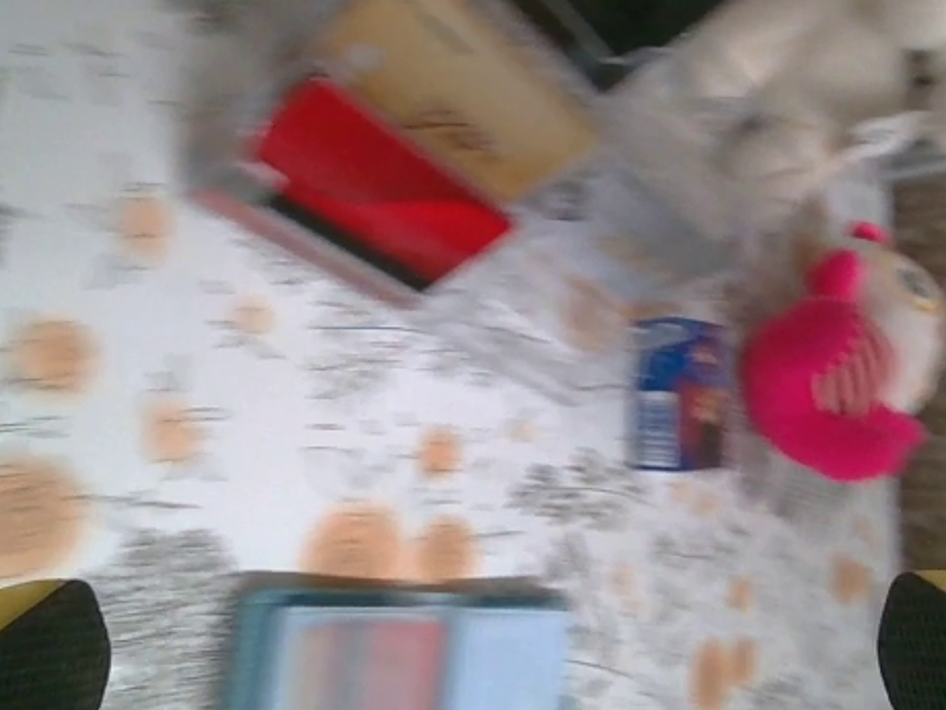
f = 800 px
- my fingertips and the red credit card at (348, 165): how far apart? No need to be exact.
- 0.16 m away.
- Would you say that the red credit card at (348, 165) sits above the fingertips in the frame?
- Yes.
